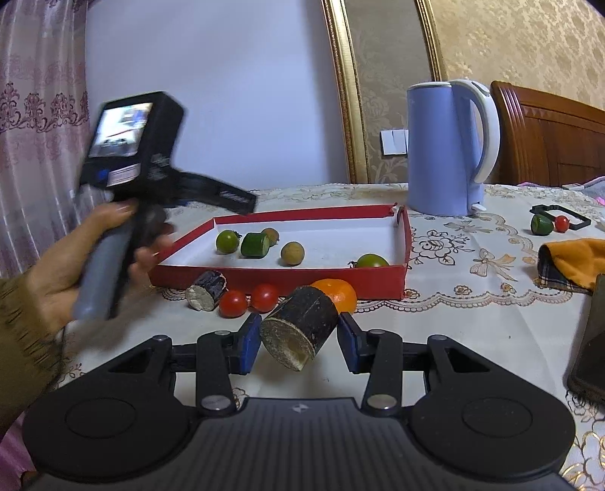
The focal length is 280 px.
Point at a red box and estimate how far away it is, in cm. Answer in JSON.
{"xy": [332, 236], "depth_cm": 40.6}
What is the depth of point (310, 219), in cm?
43.7
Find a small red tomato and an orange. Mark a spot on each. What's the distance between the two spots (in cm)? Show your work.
Small red tomato: pixel (234, 302), depth ≈ 25.5 cm
Orange: pixel (339, 290), depth ≈ 22.3 cm
Offset across the image ≈ 9.4 cm
Depth offset = 25.5 − 22.3 = 3.2 cm
Distance = √(offset across the image² + depth offset²) = √(9.4² + 3.2²) = 9.9 cm
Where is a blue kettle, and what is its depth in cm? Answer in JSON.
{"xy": [448, 167], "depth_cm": 40.1}
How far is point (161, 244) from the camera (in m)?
0.21
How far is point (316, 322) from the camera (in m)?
0.12
